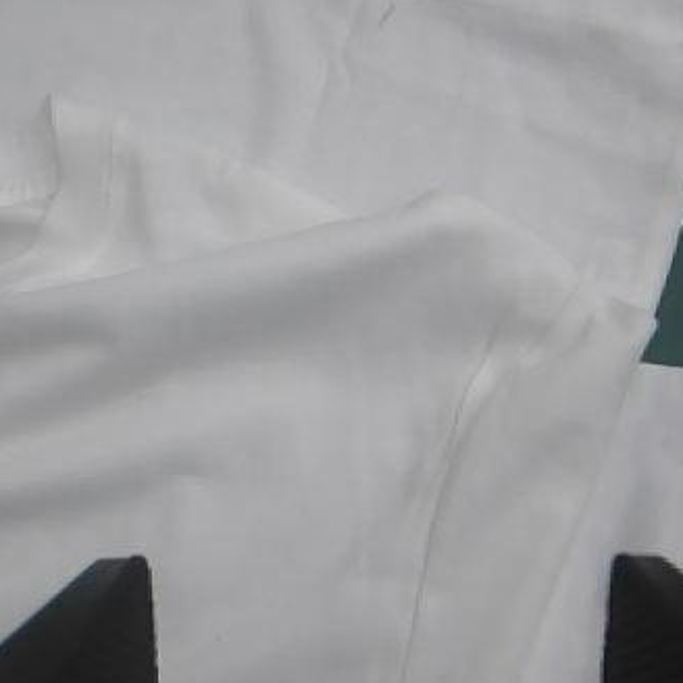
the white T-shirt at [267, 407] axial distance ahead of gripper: 0.20 metres.
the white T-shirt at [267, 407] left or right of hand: Left.
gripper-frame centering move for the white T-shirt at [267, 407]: 0.03 metres left; 0.06 metres down.
